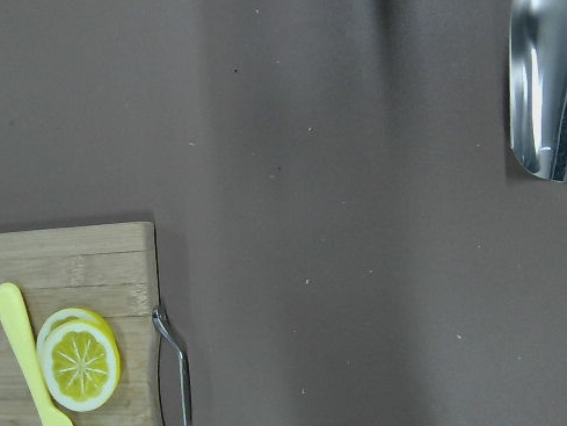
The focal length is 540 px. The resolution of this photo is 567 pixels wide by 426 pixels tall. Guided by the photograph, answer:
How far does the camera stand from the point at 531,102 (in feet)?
1.015

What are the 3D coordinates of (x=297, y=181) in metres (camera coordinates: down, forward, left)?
(-0.021, 0.362, -0.009)

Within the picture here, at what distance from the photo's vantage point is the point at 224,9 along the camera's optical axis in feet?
1.235

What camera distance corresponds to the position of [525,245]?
0.329 metres

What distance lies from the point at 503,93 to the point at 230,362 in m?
0.252

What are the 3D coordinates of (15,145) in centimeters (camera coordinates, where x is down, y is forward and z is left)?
(-5.2, 41.3, 20.5)

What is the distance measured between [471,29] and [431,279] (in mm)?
161

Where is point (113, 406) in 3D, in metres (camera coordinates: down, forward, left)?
(0.133, 0.372, 0.117)

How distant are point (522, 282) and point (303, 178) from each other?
0.502 ft

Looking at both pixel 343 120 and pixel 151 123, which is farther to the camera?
pixel 151 123

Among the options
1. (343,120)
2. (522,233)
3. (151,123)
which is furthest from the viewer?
(151,123)

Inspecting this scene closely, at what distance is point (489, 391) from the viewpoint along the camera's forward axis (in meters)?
0.331

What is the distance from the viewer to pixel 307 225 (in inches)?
14.16

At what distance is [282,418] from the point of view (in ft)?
1.183

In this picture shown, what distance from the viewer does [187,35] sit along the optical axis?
38.3 centimetres

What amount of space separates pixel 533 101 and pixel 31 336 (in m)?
0.366

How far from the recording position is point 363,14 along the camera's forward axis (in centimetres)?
35.4

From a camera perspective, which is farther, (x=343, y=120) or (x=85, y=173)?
(x=85, y=173)

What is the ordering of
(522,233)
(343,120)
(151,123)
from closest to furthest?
(522,233) < (343,120) < (151,123)

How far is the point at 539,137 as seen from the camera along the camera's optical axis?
1.027 ft

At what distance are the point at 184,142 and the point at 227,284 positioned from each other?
0.105m

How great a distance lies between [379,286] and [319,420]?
0.321 ft
